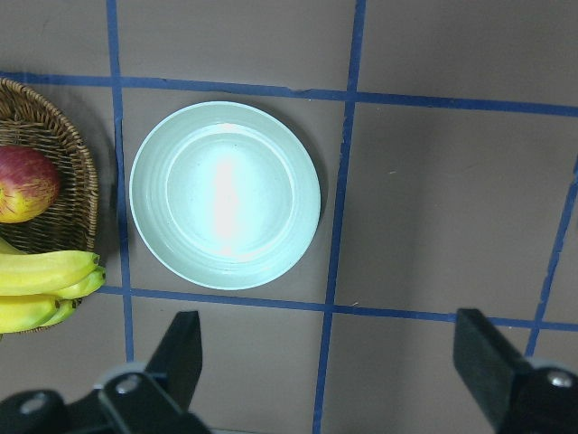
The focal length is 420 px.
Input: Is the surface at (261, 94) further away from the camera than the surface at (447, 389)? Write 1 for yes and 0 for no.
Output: 0
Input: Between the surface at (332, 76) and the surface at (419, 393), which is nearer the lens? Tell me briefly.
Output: Pretty sure it's the surface at (332, 76).
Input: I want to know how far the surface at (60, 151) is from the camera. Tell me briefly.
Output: 438 mm, roughly.
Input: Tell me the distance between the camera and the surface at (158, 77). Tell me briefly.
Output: Looks like 424 mm.
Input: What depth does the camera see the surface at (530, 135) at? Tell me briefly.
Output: 423 mm from the camera.
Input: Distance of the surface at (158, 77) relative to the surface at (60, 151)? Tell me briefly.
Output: Roughly 129 mm.
